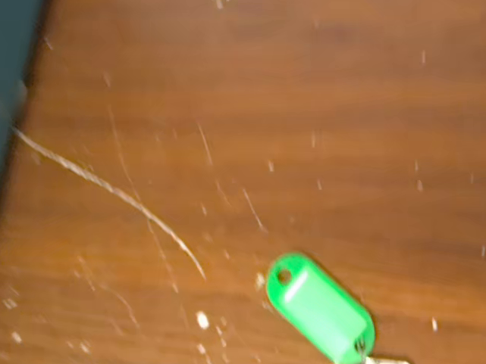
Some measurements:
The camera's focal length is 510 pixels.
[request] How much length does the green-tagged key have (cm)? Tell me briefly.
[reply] Around 5.0cm long.
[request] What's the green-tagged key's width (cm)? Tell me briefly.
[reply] Around 2.3cm across.
